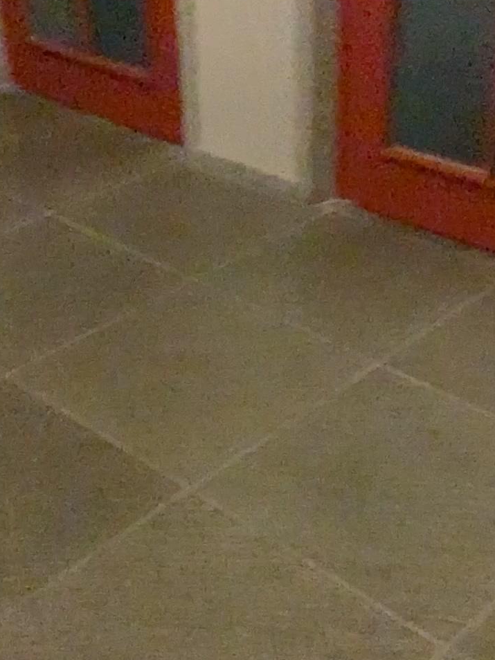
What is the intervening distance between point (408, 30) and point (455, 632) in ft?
7.29

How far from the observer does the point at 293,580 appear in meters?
2.19

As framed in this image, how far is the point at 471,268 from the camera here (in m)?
3.27

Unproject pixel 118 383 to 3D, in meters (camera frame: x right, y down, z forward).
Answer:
(-0.33, 0.14, 2.81)

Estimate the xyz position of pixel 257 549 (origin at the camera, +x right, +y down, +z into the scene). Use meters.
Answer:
(0.02, 0.45, 2.27)

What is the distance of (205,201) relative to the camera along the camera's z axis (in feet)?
12.1

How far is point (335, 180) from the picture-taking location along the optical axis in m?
3.57

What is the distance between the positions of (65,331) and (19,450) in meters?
0.54

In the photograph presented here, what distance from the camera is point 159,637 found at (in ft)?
6.78

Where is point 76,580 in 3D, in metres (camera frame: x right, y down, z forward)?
(-0.34, 0.50, 2.20)

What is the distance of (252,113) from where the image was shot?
368 cm

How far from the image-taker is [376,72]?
132 inches

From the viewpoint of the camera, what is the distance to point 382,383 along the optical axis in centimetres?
277

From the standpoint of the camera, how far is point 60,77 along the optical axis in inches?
174
